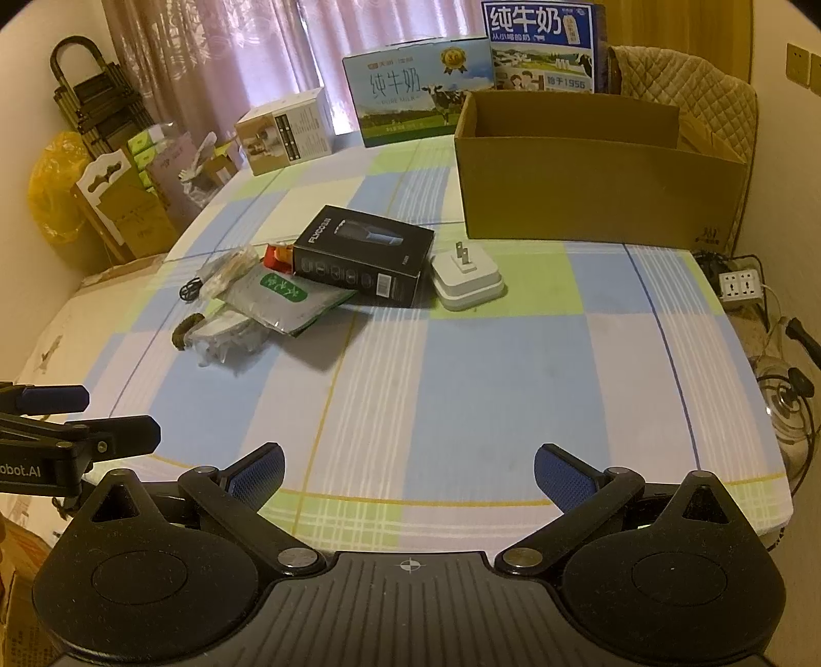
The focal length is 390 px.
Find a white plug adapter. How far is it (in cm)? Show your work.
Location: (466, 274)
Opposite edges: (435, 289), (494, 262)
Apparent size = √((494 − 435)² + (289 − 262)²) = 65 px
True size ≈ 6.2 cm
Distance from the camera = focal length × true size / apparent size = 390 × 6.2 / 65 = 37.2 cm
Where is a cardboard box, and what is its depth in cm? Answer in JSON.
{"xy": [548, 165], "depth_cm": 33.5}
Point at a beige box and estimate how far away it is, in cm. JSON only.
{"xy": [289, 131], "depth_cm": 65.3}
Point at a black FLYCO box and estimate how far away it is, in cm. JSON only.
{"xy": [369, 253], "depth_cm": 35.1}
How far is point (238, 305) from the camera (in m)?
0.37
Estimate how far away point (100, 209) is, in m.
1.00
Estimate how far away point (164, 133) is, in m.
1.17
